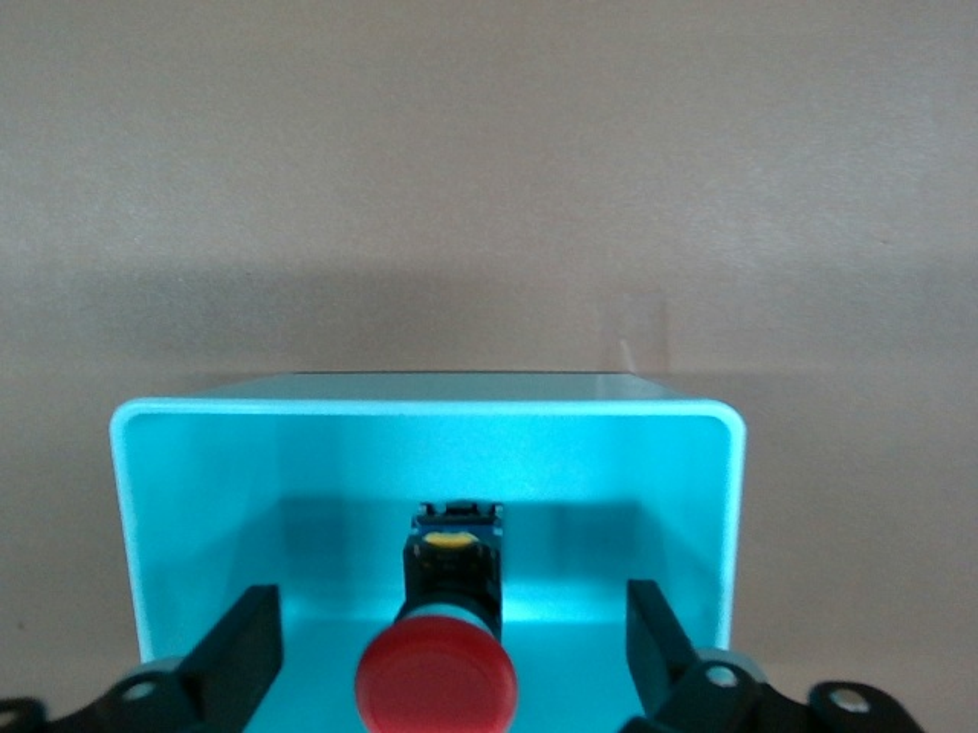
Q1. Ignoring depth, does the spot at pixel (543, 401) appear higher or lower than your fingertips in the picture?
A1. higher

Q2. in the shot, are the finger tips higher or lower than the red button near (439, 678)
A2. higher

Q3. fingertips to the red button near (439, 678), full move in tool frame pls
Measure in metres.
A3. 0.003 metres to the left, 0.010 metres down and 0.022 metres back

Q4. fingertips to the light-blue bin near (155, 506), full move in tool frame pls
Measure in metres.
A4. 0.075 metres to the left, 0.030 metres up and 0.013 metres back

